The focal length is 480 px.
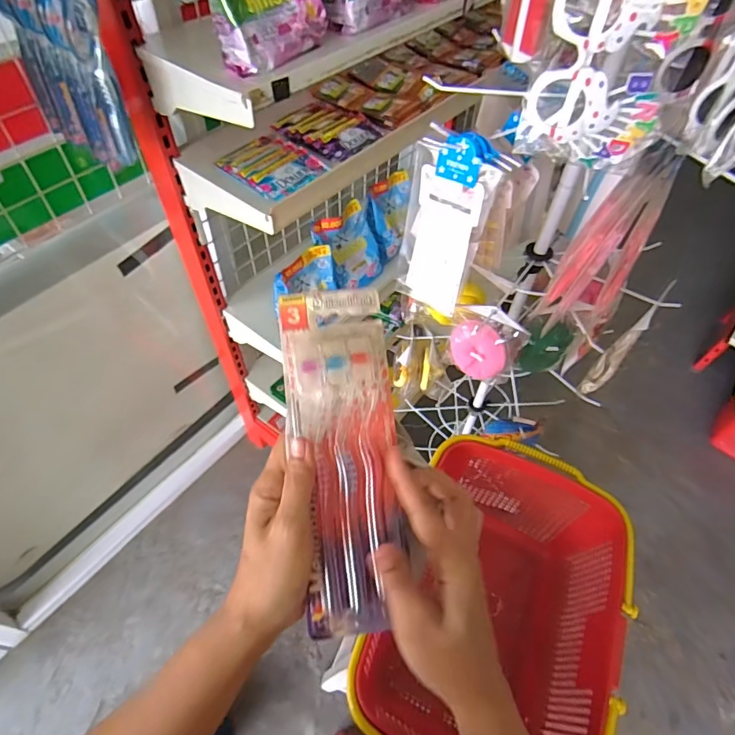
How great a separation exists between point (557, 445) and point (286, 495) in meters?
1.52

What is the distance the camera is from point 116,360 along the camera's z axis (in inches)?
54.44

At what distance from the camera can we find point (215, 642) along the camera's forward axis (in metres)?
0.29

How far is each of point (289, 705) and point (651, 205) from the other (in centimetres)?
134.7

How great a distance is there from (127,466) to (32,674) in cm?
55.4

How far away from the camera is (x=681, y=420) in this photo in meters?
1.78

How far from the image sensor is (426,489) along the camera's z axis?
1.093ft

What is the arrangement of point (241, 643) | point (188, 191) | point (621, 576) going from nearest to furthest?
point (241, 643) < point (621, 576) < point (188, 191)

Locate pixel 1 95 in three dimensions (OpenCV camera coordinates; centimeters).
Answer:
(-48.2, -35.9, 62.7)

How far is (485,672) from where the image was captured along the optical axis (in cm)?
28.3

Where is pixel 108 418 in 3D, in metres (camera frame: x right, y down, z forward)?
(-0.760, 0.149, 1.398)

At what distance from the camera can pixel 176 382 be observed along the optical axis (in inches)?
59.03

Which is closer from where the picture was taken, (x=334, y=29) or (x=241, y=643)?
(x=241, y=643)

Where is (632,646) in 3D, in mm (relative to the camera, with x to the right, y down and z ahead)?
(716, 754, 1285)

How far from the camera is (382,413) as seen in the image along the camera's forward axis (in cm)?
33.4

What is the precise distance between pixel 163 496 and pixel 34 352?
56.8 cm

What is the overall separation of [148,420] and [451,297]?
3.867 ft

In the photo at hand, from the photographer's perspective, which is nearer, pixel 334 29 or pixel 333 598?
pixel 333 598

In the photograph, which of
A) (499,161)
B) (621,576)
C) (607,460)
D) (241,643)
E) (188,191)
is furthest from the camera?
(607,460)

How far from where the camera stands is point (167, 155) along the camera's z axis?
2.517 ft

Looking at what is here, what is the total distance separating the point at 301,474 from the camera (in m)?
0.31

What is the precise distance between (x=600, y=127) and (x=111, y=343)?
1.34 metres

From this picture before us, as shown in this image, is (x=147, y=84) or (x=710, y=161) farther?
(x=147, y=84)
